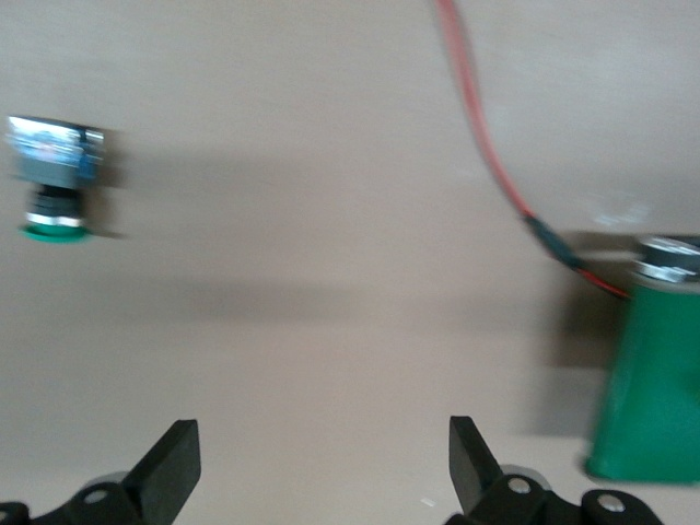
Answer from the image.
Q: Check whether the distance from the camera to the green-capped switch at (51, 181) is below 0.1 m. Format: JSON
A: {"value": false}
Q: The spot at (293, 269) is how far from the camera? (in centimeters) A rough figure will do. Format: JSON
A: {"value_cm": 32}
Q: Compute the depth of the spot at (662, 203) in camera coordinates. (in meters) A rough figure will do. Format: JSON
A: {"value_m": 0.31}
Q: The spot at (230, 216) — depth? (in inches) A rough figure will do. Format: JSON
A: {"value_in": 12}
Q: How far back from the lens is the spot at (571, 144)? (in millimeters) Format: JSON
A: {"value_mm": 291}
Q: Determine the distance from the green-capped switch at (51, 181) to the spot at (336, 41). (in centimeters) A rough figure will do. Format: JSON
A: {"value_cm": 20}
